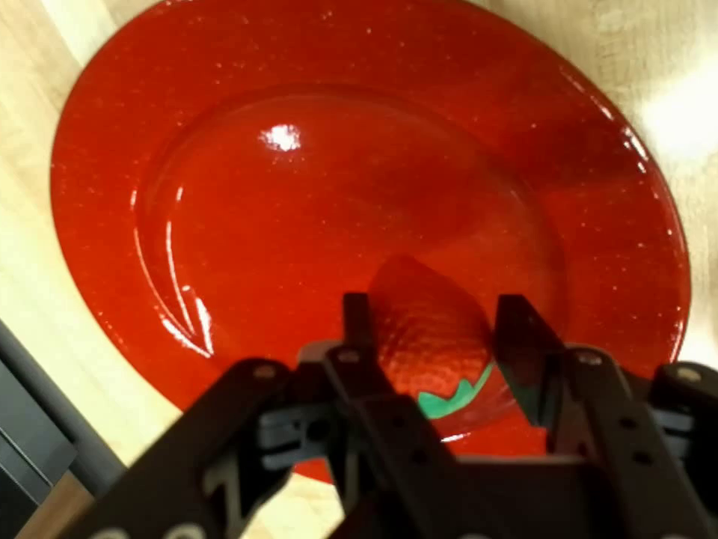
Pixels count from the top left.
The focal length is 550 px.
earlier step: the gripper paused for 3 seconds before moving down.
Looking at this photo, what's the depth of the red plate at pixel (306,218)? No need to be exact. Answer in a sentence.
It's 23 cm away.
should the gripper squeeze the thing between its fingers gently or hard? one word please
gently
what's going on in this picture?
a black gripper is positioned around a strawberry with a green top, over a shiny red plate on a light wooden surface.
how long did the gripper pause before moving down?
it paused for 3 seconds.
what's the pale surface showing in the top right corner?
a light wooden tabletop
